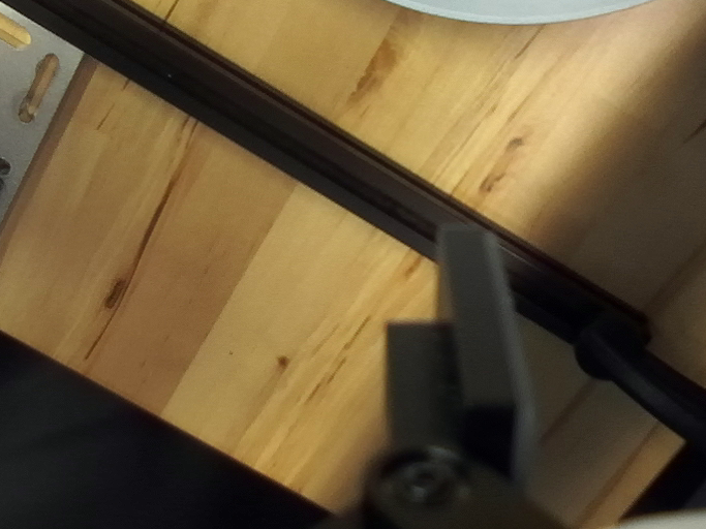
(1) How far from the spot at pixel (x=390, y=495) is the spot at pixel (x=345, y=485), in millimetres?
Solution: 379 millimetres
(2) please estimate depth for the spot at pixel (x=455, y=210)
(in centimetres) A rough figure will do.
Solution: 42 centimetres
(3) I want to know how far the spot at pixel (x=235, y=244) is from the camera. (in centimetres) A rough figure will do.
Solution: 44 centimetres
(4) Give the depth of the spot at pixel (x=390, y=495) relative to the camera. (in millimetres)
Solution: 100 millimetres
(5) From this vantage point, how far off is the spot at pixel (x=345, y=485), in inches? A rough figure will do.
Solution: 19 inches
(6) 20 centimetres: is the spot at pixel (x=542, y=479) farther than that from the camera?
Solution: yep
